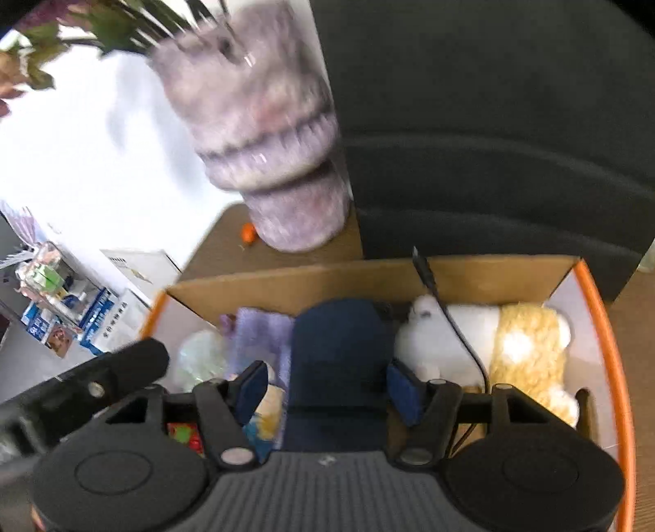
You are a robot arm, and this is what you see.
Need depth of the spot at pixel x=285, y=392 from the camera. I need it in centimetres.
20.4 cm.

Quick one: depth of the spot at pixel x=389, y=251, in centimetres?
25.7 cm.

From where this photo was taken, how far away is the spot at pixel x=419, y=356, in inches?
6.8 in.

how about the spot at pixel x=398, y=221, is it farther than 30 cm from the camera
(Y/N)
N.

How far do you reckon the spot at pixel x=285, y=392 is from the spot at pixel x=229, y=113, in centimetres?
19.9 cm.

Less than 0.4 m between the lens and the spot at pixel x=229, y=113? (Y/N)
Y.

